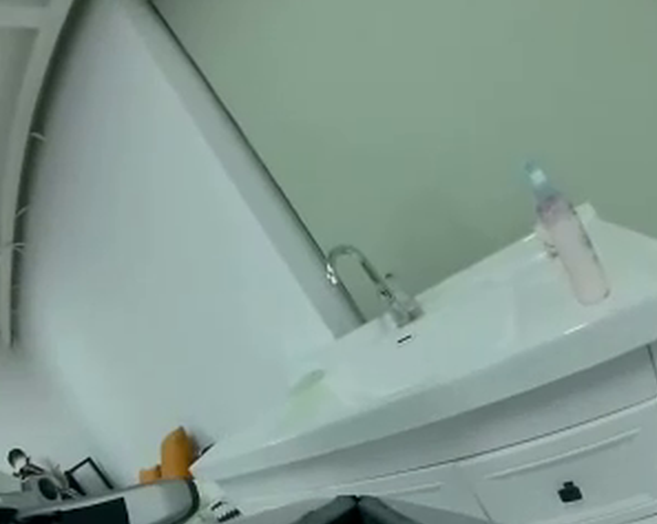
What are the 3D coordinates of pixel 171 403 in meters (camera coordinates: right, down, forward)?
(-0.854, 0.718, 1.606)

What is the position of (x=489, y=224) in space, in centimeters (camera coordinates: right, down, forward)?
(47.0, -12.4, 92.9)

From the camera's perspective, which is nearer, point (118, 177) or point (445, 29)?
point (445, 29)

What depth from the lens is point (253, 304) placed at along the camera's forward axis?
1.154 metres

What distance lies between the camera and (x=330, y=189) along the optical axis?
1.139 metres

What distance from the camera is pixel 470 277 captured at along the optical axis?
2.535 feet

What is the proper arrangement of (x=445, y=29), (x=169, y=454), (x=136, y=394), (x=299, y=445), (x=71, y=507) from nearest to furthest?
1. (x=71, y=507)
2. (x=299, y=445)
3. (x=445, y=29)
4. (x=169, y=454)
5. (x=136, y=394)

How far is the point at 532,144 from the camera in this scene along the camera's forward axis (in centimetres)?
83.4

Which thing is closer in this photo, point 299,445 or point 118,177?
point 299,445

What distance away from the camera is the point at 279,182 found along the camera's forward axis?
4.010 ft

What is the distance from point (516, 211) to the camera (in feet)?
2.909

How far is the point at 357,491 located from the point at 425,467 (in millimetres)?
160

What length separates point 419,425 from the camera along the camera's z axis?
37.5cm

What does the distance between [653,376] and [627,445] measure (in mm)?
105

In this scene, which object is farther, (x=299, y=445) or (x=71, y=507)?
(x=299, y=445)

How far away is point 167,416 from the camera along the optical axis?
66.04 inches

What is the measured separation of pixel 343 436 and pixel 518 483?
0.268 meters

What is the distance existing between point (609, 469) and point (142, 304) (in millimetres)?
1731

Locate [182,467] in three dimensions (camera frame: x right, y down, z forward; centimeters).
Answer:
(-79.3, 103.1, 147.7)

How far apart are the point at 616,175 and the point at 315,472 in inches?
41.63

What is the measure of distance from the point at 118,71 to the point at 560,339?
173.4 centimetres

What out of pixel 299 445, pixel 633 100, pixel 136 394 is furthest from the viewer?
pixel 136 394

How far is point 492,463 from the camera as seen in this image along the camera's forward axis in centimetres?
37.3
